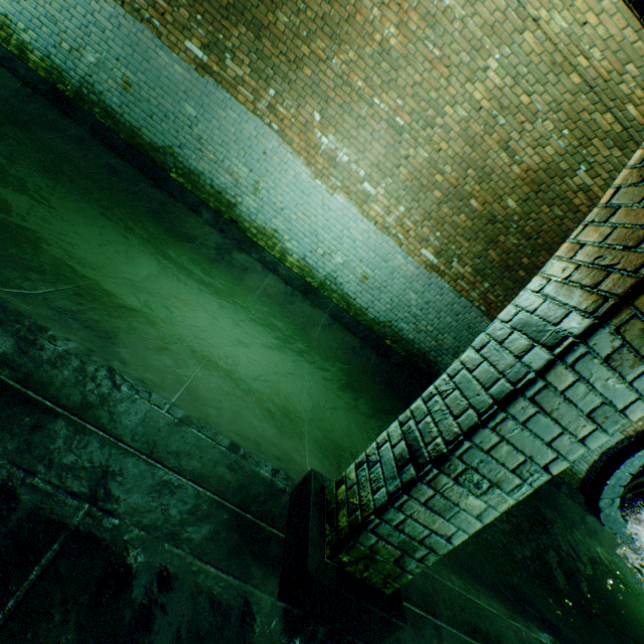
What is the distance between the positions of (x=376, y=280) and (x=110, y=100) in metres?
5.36

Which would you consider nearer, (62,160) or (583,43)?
(583,43)

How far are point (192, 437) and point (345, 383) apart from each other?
3560 millimetres

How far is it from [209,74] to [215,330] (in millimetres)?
4156

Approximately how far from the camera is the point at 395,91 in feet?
15.7

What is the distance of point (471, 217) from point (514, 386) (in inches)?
202

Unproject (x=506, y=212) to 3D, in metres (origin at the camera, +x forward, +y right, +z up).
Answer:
(5.40, 3.10, 1.83)

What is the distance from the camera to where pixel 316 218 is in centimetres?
580

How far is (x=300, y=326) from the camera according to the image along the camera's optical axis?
5590 millimetres

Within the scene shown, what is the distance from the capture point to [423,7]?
3.96 meters

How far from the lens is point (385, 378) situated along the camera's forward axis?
621cm

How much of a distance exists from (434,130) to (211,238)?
3972 mm

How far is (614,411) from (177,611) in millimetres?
1883

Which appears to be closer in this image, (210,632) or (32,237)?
(210,632)

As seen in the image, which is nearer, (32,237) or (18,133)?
(32,237)

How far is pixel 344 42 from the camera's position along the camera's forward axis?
4602 millimetres

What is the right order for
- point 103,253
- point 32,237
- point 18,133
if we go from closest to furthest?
point 32,237, point 103,253, point 18,133

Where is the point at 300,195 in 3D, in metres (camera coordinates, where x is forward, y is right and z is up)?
(5.66, -0.38, 2.22)

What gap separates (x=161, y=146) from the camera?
543 cm

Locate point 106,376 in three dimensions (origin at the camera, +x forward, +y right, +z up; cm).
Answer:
(184, -123, -31)

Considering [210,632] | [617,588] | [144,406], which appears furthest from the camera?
[617,588]

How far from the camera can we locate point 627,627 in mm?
5254

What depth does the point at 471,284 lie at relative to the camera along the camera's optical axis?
242 inches
